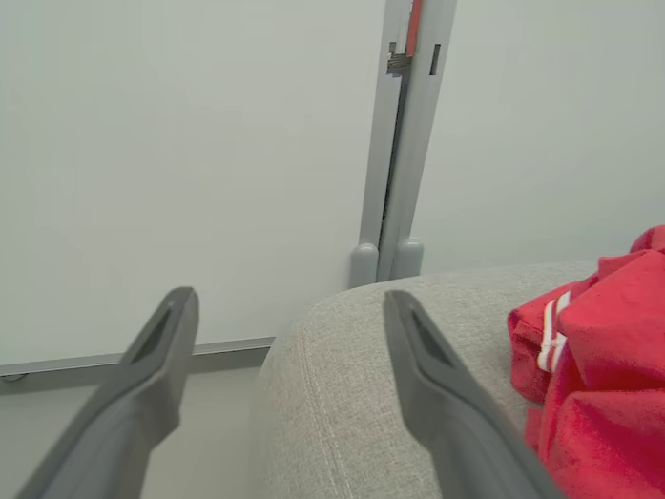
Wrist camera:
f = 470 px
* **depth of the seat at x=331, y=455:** 27 centimeters
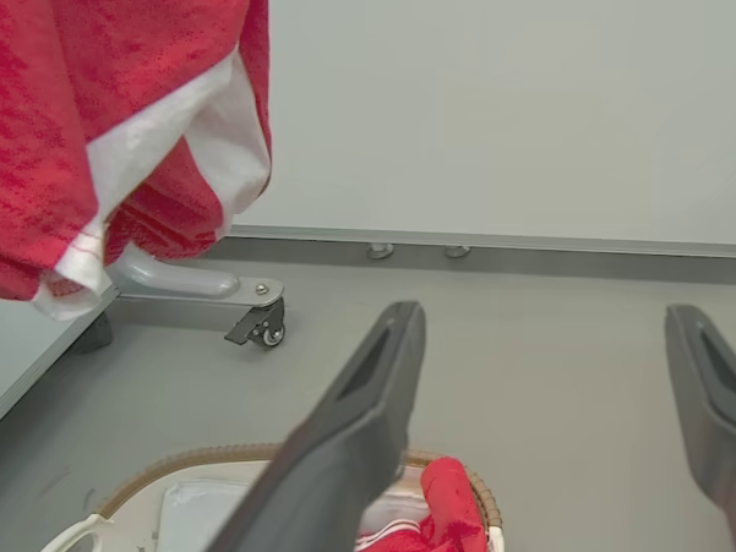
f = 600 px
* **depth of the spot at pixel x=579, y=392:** 62 centimeters
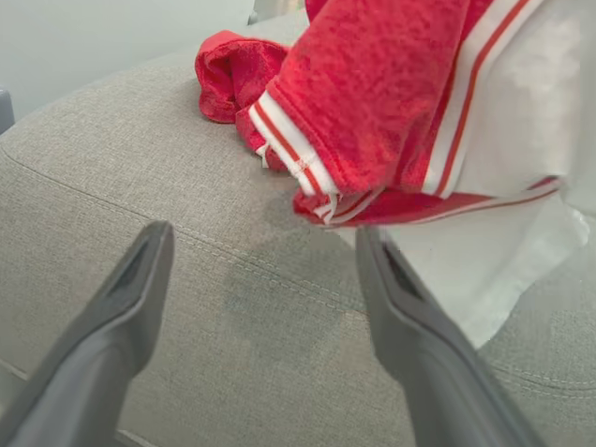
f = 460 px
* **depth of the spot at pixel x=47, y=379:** 6 centimeters
